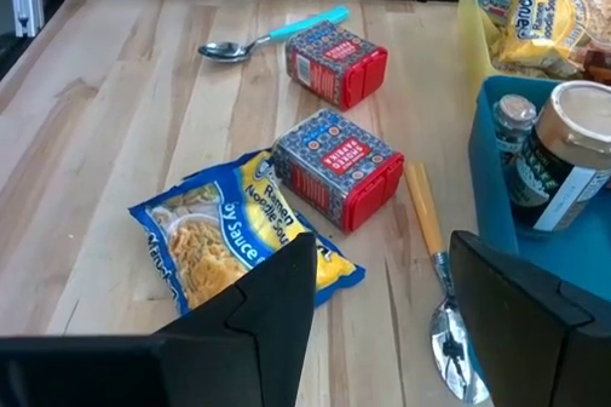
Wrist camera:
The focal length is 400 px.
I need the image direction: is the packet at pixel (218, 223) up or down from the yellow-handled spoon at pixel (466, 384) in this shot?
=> up
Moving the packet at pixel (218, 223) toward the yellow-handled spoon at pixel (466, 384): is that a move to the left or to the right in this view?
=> right
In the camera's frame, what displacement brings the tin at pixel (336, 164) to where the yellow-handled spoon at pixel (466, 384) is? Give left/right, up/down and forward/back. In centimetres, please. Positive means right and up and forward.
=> +8.2, -14.0, -4.8
